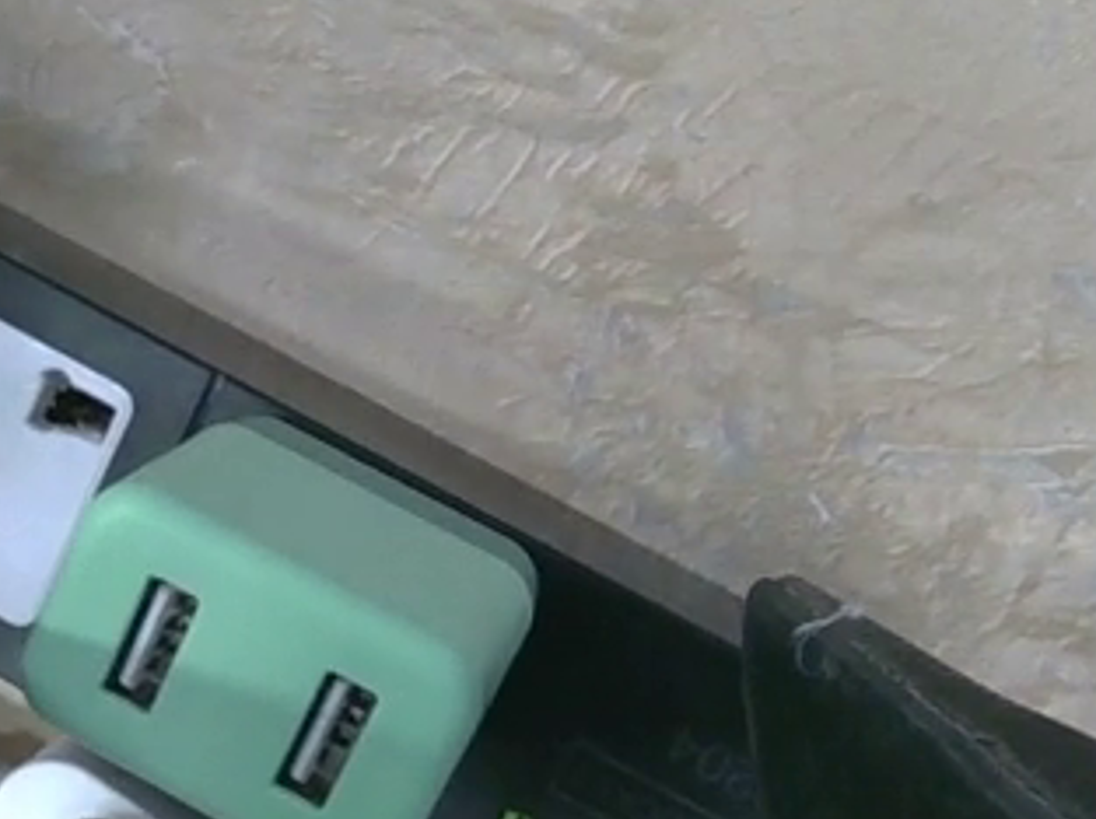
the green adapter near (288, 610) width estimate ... 3.9cm
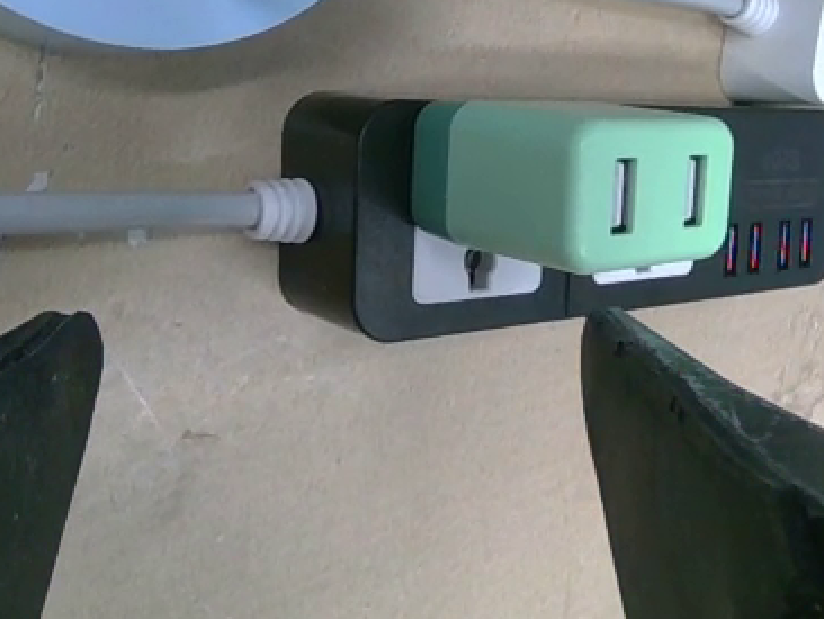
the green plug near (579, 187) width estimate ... 2.7cm
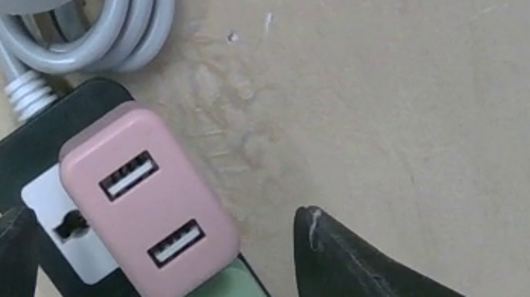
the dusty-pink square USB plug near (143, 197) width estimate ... 2.5cm
